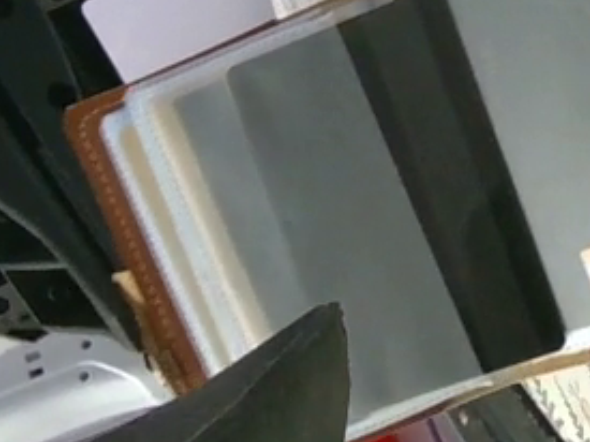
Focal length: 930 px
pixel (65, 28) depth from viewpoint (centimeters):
33
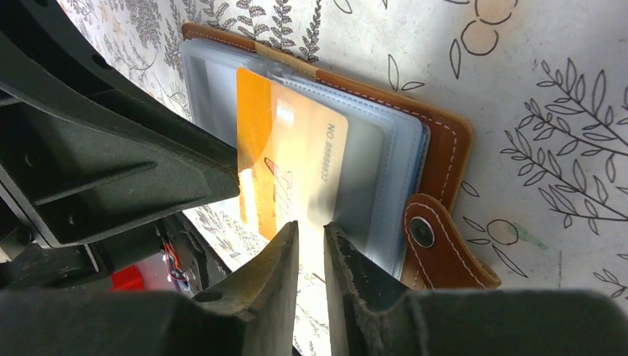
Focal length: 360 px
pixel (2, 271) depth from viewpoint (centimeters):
29
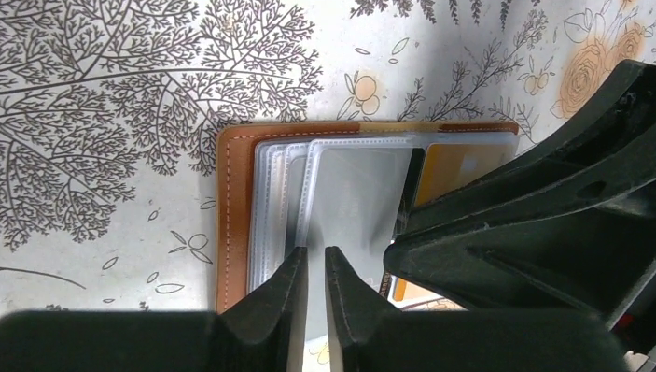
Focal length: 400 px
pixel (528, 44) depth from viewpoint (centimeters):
20
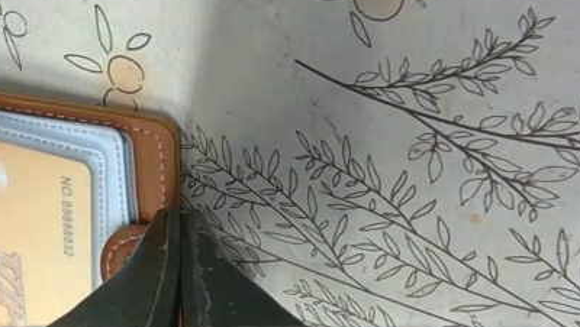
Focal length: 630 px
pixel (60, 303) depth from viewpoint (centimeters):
16
